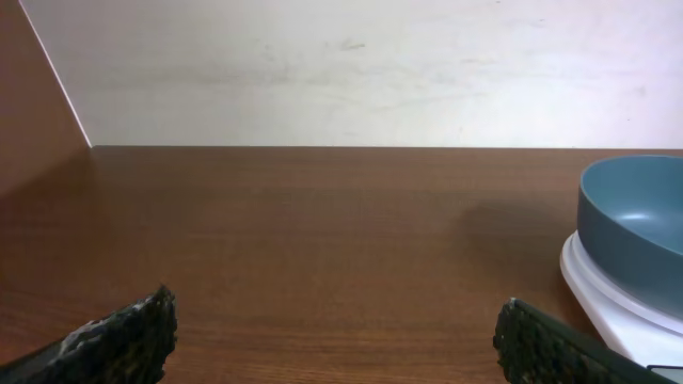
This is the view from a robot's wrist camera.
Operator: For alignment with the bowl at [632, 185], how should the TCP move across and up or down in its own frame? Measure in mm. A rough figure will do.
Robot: 277 right; 65 down
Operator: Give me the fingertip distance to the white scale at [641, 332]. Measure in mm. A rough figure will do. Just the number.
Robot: 279
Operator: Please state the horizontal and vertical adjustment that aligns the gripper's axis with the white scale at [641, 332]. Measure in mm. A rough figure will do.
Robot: 220 right; 131 down
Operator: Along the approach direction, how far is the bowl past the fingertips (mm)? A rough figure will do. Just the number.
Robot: 226
